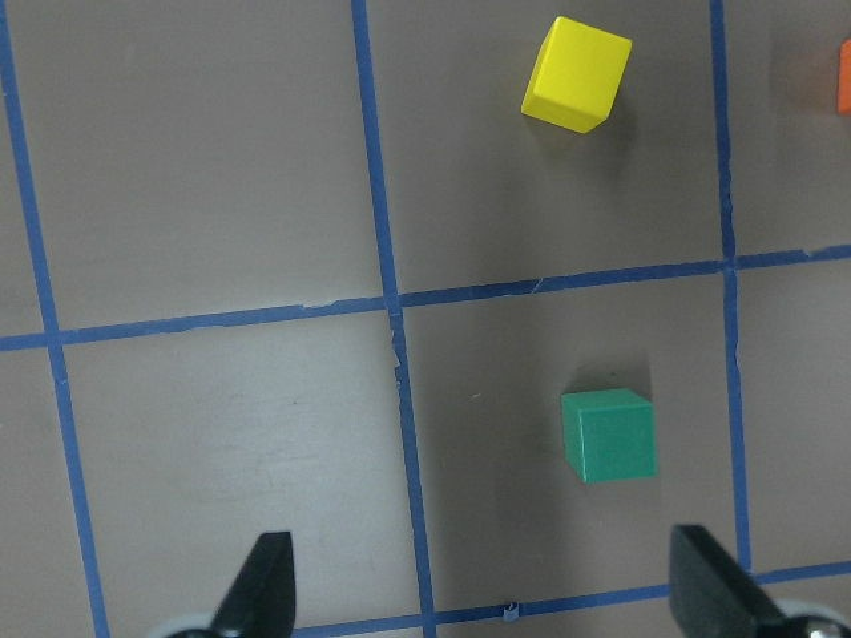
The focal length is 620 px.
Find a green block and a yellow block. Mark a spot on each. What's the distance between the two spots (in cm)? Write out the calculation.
Green block: pixel (609, 432), depth ≈ 39.7 cm
Yellow block: pixel (580, 63), depth ≈ 37.5 cm
Difference in the image plane ≈ 23.0 cm
Depth difference = 39.7 - 37.5 = 2.2 cm
Distance = √(difference in the image plane² + depth difference²) = √(23.0² + 2.2²) = 23.1 cm
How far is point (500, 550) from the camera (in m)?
0.456
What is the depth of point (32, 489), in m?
0.441
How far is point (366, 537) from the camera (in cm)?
45.2
